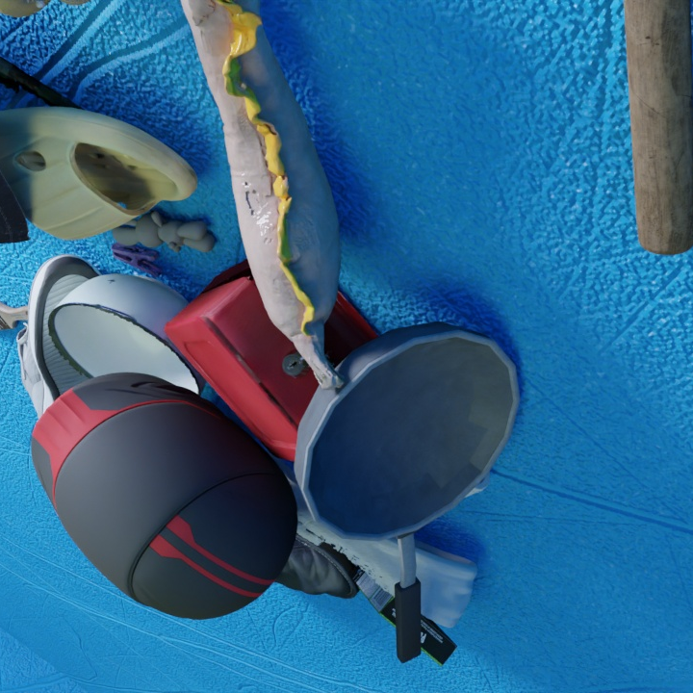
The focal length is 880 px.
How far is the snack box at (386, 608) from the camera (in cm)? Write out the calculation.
Edge pixels: (356, 574), (450, 656)
Real size parallel to the image plane ≈ 12.7 cm
Size in the image = sqrt((450 - 356)^2 + (656 - 574)^2) = 125 px
Distance from the camera = focal length * real size / size in the image = 880 * 12.7 / 125 = 89.4 cm
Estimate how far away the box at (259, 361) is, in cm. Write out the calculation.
Edge pixels: (166, 324), (294, 454)
Real size parallel to the image plane ≈ 14.6 cm
Size in the image = sqrt((294 - 166)^2 + (454 - 324)^2) = 182 px
Distance from the camera = focal length * real size / size in the image = 880 * 14.6 / 182 = 70.6 cm
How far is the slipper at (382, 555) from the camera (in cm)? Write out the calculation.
Edge pixels: (277, 460), (477, 569)
Real size parallel to the image plane ≈ 22.0 cm
Size in the image = sqrt((477 - 277)^2 + (569 - 460)^2) = 228 px
Distance from the camera = focal length * real size / size in the image = 880 * 22.0 / 228 = 84.9 cm
